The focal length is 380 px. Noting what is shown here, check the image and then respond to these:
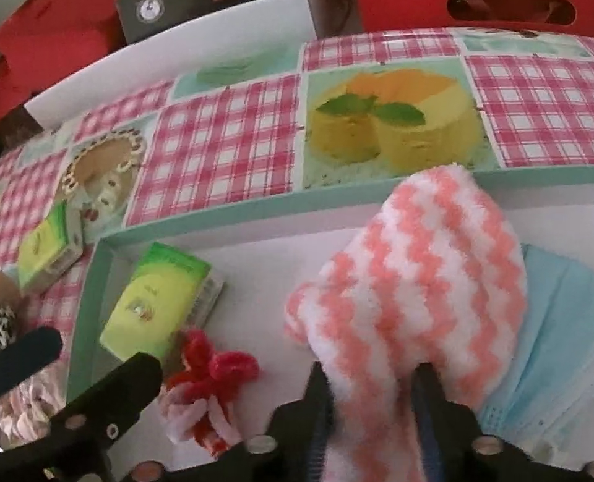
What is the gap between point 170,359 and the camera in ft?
0.545

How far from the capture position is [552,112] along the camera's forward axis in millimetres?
201

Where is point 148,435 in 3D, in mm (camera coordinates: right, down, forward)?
(-82, 97, 168)

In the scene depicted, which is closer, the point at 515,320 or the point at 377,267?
the point at 515,320

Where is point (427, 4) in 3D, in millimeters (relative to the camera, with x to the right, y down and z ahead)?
(119, -246, 318)

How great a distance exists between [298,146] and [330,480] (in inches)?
7.52

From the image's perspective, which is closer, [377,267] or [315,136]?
[377,267]

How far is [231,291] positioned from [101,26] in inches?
14.04

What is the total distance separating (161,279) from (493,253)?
5.99 inches

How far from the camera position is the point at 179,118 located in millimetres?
290

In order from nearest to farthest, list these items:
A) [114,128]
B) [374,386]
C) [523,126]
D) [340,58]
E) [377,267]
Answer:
[374,386] < [377,267] < [523,126] < [340,58] < [114,128]

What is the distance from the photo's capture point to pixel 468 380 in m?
0.107

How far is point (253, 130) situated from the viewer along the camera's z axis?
0.258 meters

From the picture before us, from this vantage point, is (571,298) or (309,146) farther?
(309,146)

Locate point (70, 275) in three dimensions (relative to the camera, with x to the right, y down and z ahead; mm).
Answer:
(-173, 21, 250)

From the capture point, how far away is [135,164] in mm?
283

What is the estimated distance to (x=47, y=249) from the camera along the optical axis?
0.237m

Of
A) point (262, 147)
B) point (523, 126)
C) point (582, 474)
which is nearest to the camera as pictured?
point (582, 474)

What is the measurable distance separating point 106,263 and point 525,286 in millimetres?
218

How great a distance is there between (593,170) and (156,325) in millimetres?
228

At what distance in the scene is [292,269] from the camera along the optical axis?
191mm

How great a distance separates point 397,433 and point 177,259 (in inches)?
5.20

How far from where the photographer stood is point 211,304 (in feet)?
0.612
